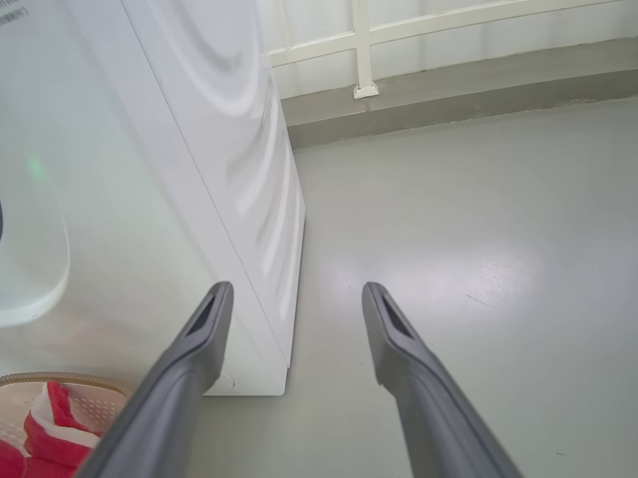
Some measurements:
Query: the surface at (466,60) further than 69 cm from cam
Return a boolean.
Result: true
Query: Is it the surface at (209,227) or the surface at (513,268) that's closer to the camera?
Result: the surface at (209,227)
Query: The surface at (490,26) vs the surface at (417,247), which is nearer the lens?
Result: the surface at (417,247)
